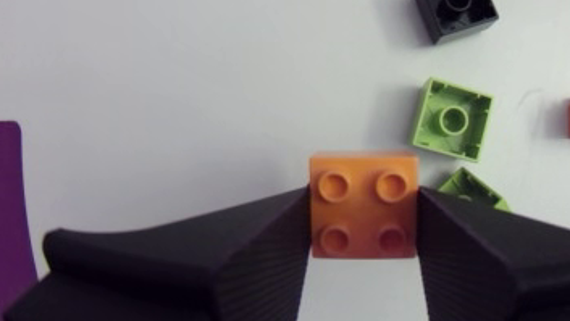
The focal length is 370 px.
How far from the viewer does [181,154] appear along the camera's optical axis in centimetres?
19.7

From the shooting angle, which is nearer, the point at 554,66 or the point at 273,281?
the point at 273,281

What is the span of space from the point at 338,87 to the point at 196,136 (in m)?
0.080

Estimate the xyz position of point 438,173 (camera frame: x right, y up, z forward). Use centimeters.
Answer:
(7.4, -0.8, 16.9)

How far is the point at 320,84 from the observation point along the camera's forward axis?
0.588ft

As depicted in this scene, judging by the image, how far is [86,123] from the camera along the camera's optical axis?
213mm

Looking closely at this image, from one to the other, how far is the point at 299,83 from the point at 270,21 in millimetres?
37

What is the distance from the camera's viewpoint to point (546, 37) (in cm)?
15.2

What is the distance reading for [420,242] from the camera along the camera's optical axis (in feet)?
0.316

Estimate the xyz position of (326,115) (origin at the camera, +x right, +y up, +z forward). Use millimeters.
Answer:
(21, 22, 179)

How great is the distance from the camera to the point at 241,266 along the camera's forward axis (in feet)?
0.184

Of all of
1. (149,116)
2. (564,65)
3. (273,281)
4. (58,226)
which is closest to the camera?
(273,281)

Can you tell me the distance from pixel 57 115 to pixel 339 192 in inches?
8.36

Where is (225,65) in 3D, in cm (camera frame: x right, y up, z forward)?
(-3.3, 4.9, 19.0)

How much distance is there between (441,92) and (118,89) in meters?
0.182

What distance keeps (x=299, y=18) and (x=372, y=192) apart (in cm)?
11.5

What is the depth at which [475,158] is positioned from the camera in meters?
0.144

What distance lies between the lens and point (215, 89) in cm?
19.1

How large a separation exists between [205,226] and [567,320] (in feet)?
0.201

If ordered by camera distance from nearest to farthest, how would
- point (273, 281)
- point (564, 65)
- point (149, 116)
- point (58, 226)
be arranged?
point (273, 281), point (564, 65), point (149, 116), point (58, 226)

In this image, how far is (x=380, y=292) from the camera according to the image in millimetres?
178

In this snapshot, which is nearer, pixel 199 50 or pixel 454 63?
pixel 454 63

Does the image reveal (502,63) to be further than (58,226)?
No
